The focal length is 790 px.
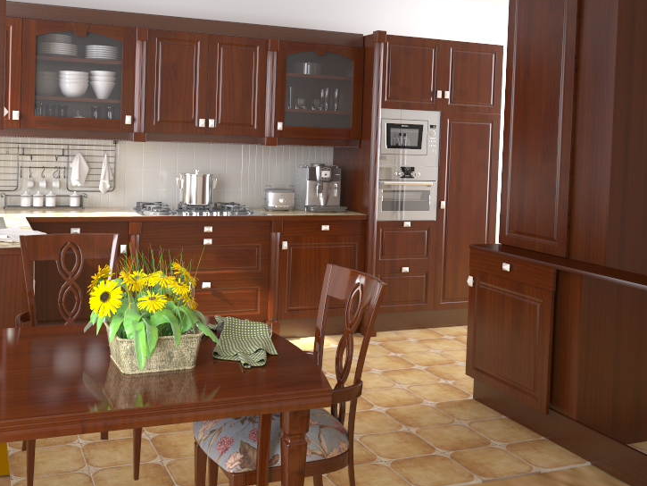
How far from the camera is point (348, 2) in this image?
5689mm

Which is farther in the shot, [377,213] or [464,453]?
[377,213]

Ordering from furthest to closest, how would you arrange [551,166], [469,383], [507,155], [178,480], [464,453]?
[469,383], [507,155], [551,166], [464,453], [178,480]

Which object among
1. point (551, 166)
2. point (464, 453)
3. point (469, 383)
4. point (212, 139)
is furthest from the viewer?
point (212, 139)

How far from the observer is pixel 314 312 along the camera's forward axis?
5261mm

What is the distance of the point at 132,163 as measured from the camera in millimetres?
5211

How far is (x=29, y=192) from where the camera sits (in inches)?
196

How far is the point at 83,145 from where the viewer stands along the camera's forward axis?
16.5ft

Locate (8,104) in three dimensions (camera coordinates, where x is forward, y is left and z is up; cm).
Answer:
(443, 181, 79)

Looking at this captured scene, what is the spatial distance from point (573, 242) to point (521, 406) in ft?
2.67

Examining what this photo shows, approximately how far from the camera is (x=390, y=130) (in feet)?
17.5

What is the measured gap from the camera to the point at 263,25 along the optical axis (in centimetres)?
499

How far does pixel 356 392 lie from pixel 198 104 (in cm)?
322

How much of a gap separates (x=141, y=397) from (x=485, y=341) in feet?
8.47

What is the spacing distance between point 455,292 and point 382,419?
6.75 ft

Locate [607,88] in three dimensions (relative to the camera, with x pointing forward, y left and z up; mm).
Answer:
(3394, -1228, 666)

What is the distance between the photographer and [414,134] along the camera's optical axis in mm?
5405

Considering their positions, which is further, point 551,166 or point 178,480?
point 551,166

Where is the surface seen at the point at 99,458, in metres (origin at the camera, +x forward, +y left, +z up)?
(3.23, 0.89, -0.86)

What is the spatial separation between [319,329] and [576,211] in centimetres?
179

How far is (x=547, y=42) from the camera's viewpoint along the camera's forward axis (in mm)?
3693

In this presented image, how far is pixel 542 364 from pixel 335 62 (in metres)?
2.55

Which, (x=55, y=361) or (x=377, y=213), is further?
(x=377, y=213)
